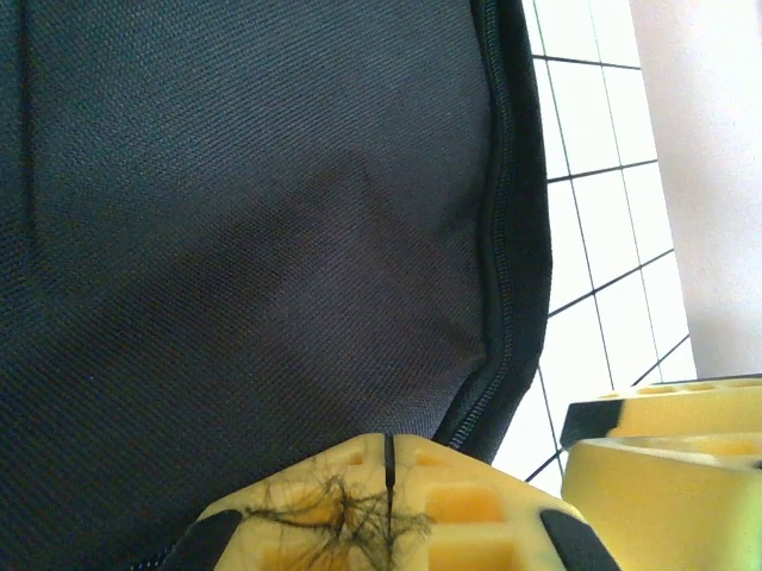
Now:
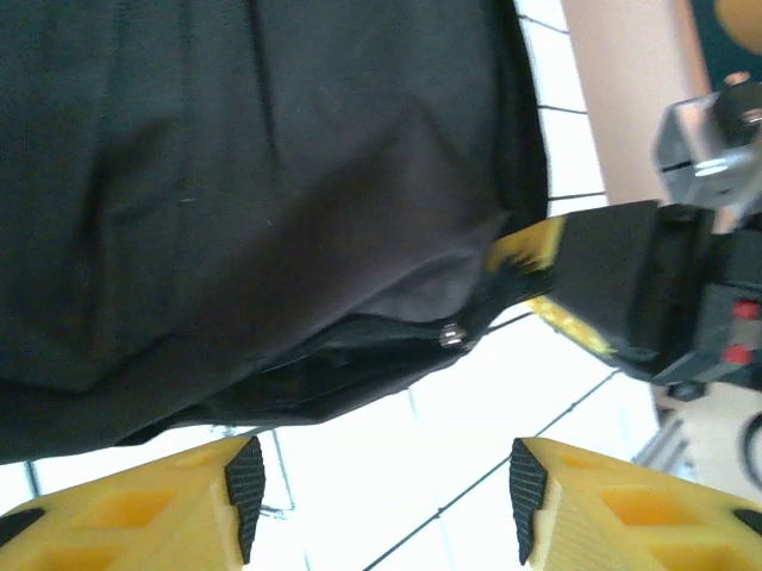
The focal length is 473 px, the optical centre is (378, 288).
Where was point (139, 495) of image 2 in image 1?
on the gripper
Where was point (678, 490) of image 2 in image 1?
on the gripper
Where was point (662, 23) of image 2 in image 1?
out of view
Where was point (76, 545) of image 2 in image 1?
on the gripper
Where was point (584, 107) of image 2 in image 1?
[637, 62]
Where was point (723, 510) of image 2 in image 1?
on the gripper
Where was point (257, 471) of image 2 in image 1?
on the gripper
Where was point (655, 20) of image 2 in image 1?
out of view
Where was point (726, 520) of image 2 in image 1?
on the gripper
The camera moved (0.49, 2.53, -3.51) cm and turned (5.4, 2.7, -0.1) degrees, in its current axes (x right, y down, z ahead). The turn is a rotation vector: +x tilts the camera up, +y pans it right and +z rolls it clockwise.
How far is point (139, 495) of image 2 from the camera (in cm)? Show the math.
Same point in image 1: it moves with the camera, so can't triangulate
Depth ≈ 7.2 cm
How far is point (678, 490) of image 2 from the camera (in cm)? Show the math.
Same point in image 1: it moves with the camera, so can't triangulate
Depth ≈ 6.9 cm
